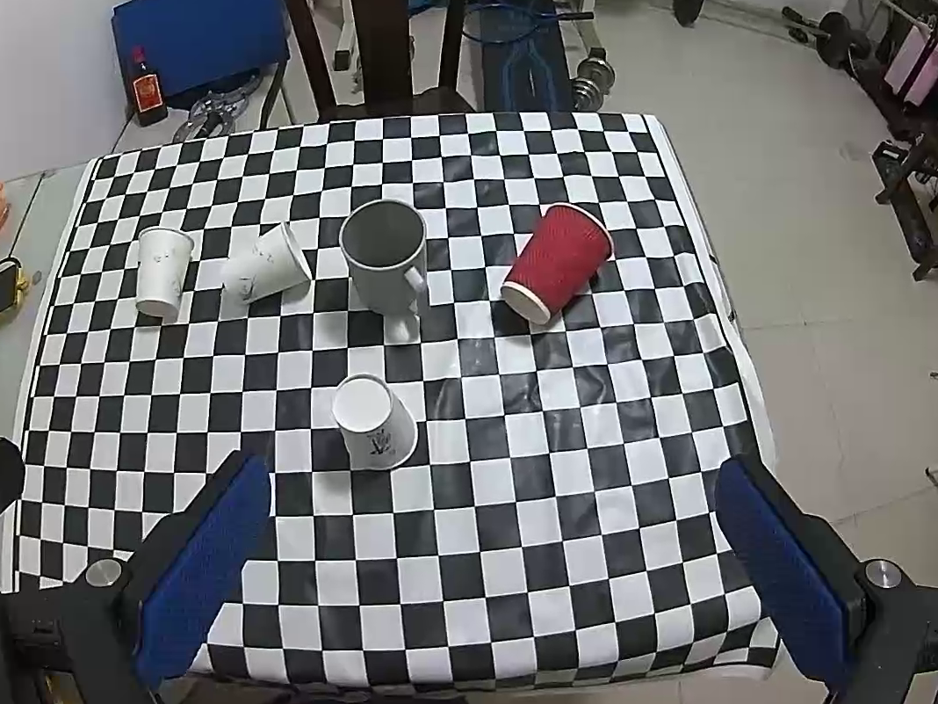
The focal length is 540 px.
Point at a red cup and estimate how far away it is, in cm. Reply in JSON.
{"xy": [571, 243], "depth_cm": 55.9}
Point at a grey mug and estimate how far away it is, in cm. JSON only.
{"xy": [386, 235], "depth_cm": 56.0}
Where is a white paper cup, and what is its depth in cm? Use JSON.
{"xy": [268, 266], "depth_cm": 54.6}
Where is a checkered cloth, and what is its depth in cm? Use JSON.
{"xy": [546, 540], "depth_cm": 48.0}
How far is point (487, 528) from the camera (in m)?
0.484
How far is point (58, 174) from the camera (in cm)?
68.0
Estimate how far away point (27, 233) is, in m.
0.618
